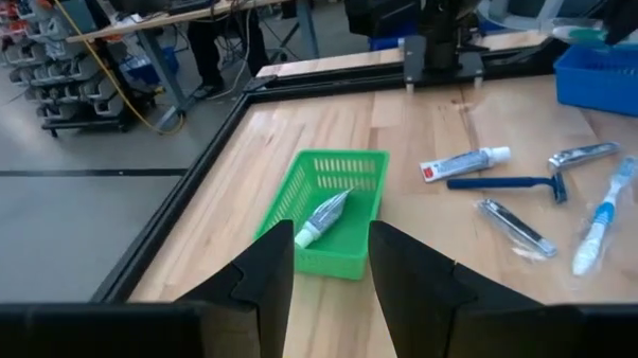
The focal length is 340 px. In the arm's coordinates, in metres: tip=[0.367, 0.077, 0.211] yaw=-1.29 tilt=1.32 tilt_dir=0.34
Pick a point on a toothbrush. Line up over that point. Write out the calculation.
Toothbrush: at (589, 248)
Spot straight below the gripper: below the image
Error right in the image ≈ 0.207 m
Error up in the image ≈ 0.135 m
Image right, in the arm's axes = (cos(yaw), sin(yaw)) = (cos(-1.29), sin(-1.29)) = (0.277, -0.961)
Image up, in the arm's axes = (-sin(yaw), cos(yaw)) = (0.961, 0.277)
Move = error right × image right + error up × image up = 0.207 × (0.277, -0.961) + 0.135 × (0.961, 0.277) = (0.187, -0.162) m
New position = tip + move = (0.367, 0.077) + (0.187, -0.162) = (0.554, -0.085) m
Length of the move = √(0.187² + (-0.162)²) = 0.247 m
Lined up before moving (within 0.02 m)? 0.247 ≥ 0.02, so no
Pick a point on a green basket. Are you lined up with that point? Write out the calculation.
Green basket: at (325, 172)
Spot straight below the gripper: below the image
Error right in the image ≈ -0.018 m
Error up in the image ≈ 0.279 m
Image right, in the arm's axes = (cos(yaw), sin(yaw)) = (cos(-1.29), sin(-1.29)) = (0.277, -0.961)
Image up, in the arm's axes = (-sin(yaw), cos(yaw)) = (0.961, 0.277)
Move = error right × image right + error up × image up = -0.018 × (0.277, -0.961) + 0.279 × (0.961, 0.277) = (0.263, 0.095) m
New position = tip + move = (0.367, 0.077) + (0.263, 0.095) = (0.630, 0.172) m
Length of the move = √(0.263² + 0.095²) = 0.280 m
Lined up (within 0.02 m)? 0.280 ≥ 0.02, so no
